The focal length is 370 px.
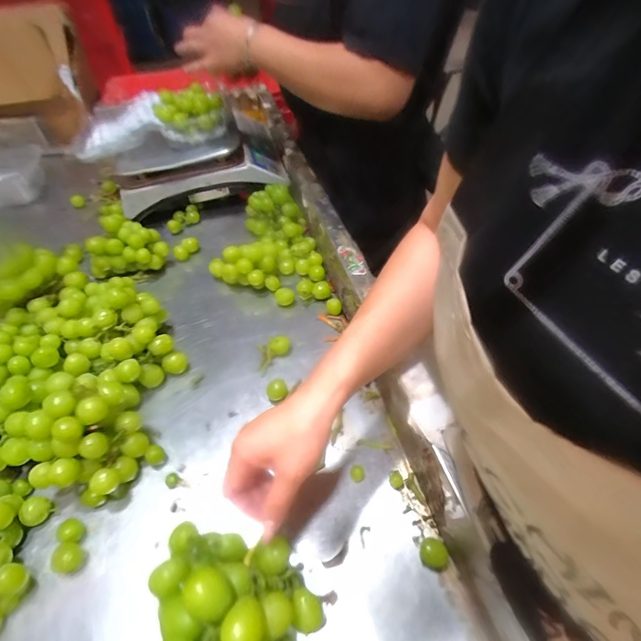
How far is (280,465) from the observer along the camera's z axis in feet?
0.919

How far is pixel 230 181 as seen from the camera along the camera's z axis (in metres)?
0.721

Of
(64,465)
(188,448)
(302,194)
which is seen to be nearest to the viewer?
(64,465)

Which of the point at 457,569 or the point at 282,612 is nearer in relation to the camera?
the point at 282,612

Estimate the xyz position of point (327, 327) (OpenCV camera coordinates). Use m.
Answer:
(0.010, 0.011, 0.545)

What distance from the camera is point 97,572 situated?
360mm

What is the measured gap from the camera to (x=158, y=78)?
1.060m

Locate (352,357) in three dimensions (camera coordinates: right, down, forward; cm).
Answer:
(2.7, 3.1, 31.4)

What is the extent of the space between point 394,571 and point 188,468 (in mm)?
243

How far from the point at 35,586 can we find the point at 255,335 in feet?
1.137

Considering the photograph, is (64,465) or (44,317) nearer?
(64,465)

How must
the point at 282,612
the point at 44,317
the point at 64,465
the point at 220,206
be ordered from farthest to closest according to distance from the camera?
the point at 220,206
the point at 44,317
the point at 64,465
the point at 282,612

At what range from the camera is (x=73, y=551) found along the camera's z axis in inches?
14.25

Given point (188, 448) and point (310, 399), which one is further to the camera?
point (188, 448)

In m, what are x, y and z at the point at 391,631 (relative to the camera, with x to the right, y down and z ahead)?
(0.059, 0.259, 0.307)

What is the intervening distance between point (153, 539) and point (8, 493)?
160 millimetres

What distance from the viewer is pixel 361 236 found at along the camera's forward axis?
828 mm

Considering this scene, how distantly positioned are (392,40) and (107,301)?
1.567 ft

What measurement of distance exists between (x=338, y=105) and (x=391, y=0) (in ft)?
0.432

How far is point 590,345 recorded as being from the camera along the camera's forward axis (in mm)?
140

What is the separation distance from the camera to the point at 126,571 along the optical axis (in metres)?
0.359

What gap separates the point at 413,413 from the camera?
0.358 metres

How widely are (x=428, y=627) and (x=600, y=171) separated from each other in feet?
1.166
